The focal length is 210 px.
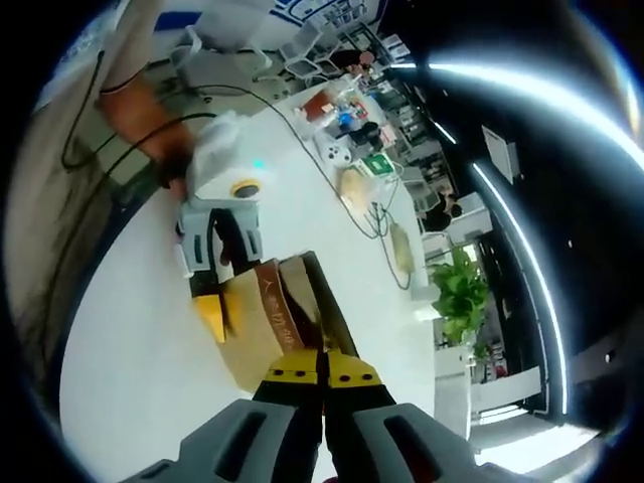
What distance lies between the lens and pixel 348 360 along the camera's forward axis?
0.311ft

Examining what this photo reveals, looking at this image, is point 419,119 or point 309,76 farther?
point 419,119

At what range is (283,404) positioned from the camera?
0.192 feet

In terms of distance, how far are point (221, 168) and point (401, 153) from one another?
256.17 inches

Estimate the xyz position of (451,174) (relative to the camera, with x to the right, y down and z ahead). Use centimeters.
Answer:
(330.6, -201.8, 500.3)

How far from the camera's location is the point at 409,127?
17.079 ft

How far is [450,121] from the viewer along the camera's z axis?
14.264 feet

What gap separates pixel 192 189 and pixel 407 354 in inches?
28.79

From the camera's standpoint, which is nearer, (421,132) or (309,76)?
(309,76)

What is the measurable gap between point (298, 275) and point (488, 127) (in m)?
4.419

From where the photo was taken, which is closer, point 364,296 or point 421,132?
point 364,296

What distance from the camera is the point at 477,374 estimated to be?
154.59 inches

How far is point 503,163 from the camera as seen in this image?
2.682m

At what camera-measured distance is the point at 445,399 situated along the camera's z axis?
6.856ft

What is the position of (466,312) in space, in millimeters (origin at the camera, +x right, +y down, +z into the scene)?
(472, 227, 618)

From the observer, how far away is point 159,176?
19.1 cm

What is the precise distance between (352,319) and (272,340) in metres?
0.328
